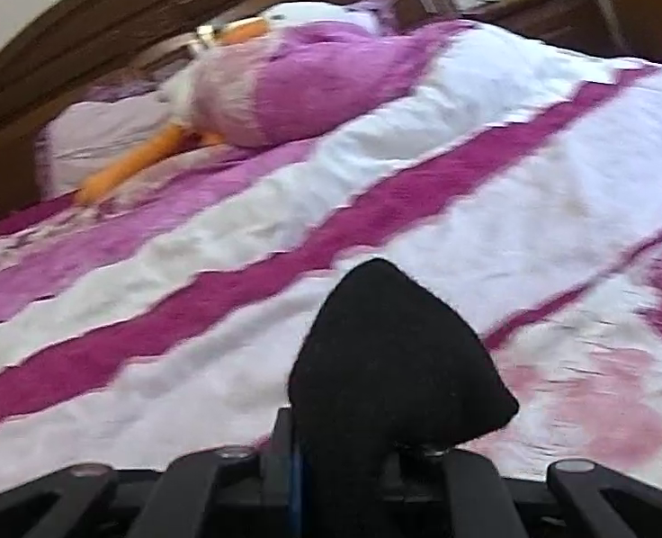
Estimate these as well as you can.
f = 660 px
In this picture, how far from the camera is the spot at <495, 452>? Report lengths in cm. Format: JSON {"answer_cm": 33.4}
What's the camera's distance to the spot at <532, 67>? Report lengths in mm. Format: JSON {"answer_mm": 879}
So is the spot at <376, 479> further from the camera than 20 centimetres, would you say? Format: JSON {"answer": false}
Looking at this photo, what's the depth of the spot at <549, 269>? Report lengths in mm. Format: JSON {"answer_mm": 456}
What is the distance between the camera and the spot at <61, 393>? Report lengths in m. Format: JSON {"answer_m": 0.638}
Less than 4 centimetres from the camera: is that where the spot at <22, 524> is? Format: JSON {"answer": false}
